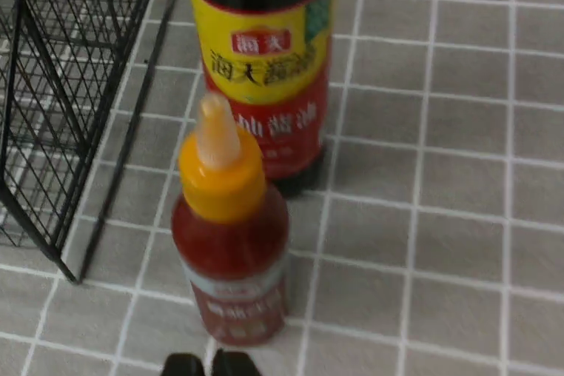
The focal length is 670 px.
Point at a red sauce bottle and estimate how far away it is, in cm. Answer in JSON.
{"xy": [231, 212], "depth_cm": 25.0}
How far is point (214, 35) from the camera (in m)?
0.287
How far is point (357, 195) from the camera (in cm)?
39.9
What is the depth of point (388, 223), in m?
0.386
